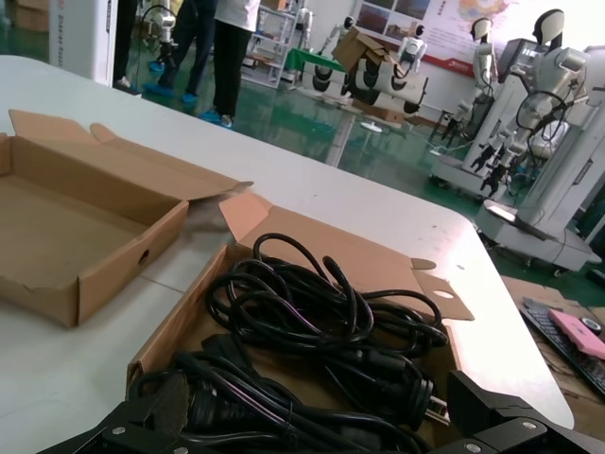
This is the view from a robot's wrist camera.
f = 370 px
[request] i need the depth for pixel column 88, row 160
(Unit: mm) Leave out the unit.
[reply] 450
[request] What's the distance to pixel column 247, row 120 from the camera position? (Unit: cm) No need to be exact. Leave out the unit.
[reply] 312
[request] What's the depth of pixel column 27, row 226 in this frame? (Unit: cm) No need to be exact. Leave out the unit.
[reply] 38
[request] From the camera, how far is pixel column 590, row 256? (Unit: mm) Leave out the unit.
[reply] 2126
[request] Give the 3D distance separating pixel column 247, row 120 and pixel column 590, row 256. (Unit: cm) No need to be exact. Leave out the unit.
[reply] 259
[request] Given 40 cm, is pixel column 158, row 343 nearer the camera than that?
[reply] yes
